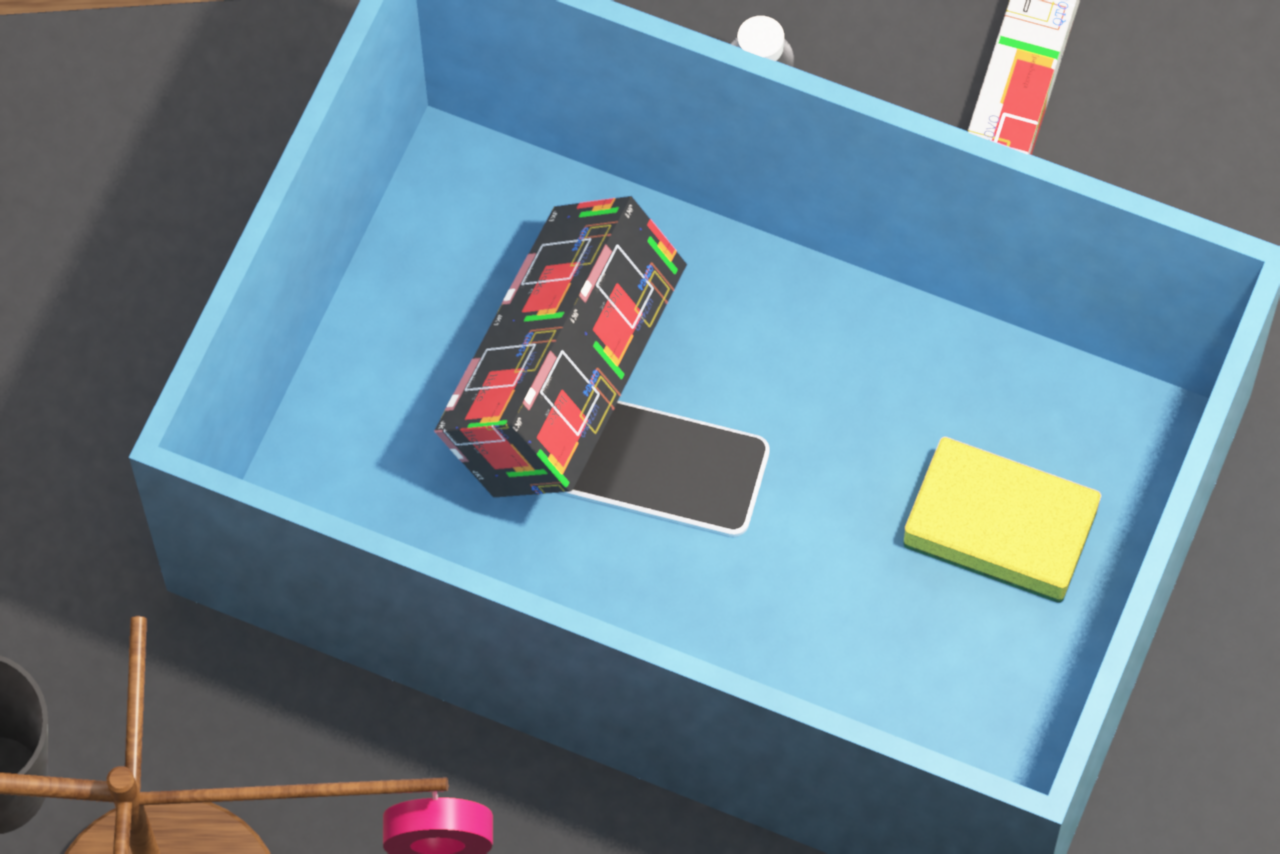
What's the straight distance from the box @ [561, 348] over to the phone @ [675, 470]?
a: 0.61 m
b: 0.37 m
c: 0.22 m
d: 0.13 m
d
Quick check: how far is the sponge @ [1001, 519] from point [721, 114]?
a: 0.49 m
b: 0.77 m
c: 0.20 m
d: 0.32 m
d
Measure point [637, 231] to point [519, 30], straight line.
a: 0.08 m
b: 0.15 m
b
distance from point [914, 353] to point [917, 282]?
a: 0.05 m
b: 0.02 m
a
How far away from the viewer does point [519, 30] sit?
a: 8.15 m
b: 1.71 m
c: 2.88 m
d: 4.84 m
c
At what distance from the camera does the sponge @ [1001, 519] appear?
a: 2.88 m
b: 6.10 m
a
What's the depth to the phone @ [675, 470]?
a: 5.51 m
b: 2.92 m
b
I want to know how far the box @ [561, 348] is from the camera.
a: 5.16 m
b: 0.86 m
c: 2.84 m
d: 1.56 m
c
